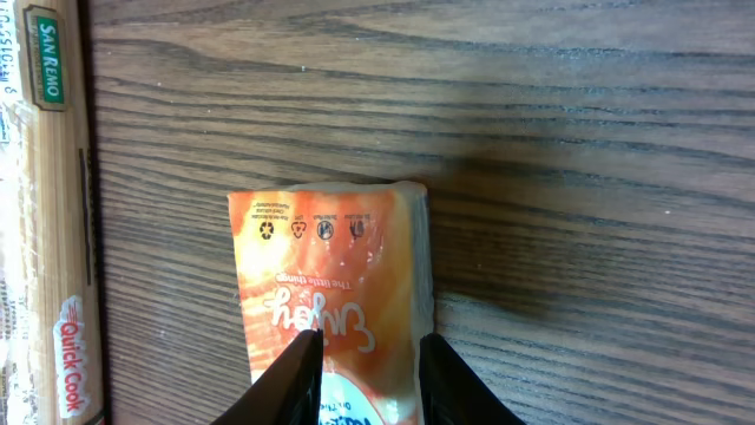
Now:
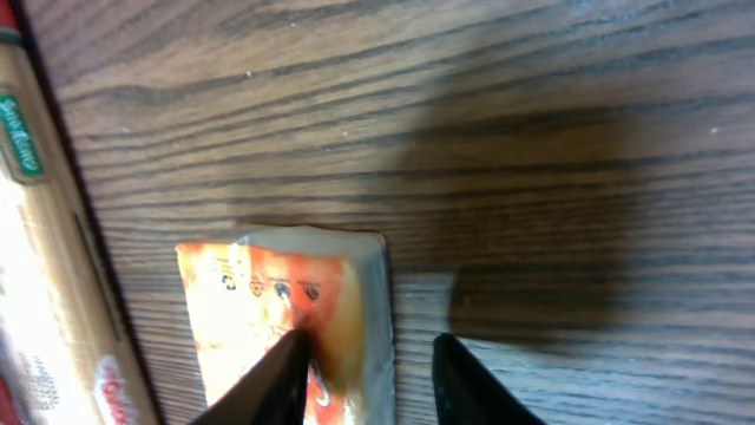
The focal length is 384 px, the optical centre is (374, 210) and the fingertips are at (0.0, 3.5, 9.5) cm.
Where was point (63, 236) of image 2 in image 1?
[64, 169]
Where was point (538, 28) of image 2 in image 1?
[559, 102]
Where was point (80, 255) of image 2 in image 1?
[76, 192]
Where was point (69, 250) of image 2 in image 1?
[66, 184]
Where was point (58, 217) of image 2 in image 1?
[65, 149]
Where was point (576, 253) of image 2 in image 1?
[547, 283]
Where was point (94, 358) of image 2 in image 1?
[62, 295]
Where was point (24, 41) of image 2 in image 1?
out of view
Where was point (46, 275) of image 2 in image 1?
[37, 203]
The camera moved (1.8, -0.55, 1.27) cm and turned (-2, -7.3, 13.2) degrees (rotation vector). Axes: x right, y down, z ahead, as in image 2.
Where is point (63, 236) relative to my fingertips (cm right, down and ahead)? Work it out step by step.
Same point in image 1: (64, 169)
Lens distortion: small
With the camera's turn undone = (64, 169) rotated by (2, 7.3, -13.2) degrees = (135, 220)
Parallax in x = 135 − 63 = 72 px
Pixels from centre = 135 − 374 = -239 px
Depth = (focal length × move right − pixels from centre × move ahead) ÷ parallax = (384 × 1.8 − (-239) × 1.27) ÷ 72 = (691.2 − (-303.53)) ÷ 72 = 994.73 ÷ 72 = 13.8 cm
Right of the camera = (x − centre x) × depth ÷ focal length = (63 − 374) × 13.8 ÷ 384 = -11.2 cm
Down from the camera = (y − centre y) × depth ÷ focal length = (236 − 210) × 13.8 ÷ 384 = 0.9 cm
Offset = (right, down, depth) − fingertips = (-11.2, 0.9, 13.8) − (0.0, 3.5, 9.5) = (-11.2, -2.6, 4.3) cm
Would the fingertips close on that exact spot? no
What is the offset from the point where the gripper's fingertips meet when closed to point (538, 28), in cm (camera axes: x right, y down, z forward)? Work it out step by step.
Same point in image 1: (559, 102)
Lens distortion: small
With the camera's turn undone = (559, 102) rotated by (2, 7.3, -13.2) degrees = (591, 31)
Parallax in x = 591 − 538 = 53 px
Pixels from centre = 591 − 374 = 217 px
Depth = (focal length × move right − pixels from centre × move ahead) ÷ parallax = (384 × 1.8 − 217 × 1.27) ÷ 53 = (691.2 − 275.59) ÷ 53 = 415.61 ÷ 53 = 7.8 cm
Right of the camera = (x − centre x) × depth ÷ focal length = (538 − 374) × 7.8 ÷ 384 = 3.3 cm
Down from the camera = (y − centre y) × depth ÷ focal length = (28 − 210) × 7.8 ÷ 384 = -3.7 cm
Offset = (right, down, depth) − fingertips = (3.3, -3.7, 7.8) − (0.0, 3.5, 9.5) = (3.3, -7.2, -1.7) cm
Would the fingertips close on that exact spot? no
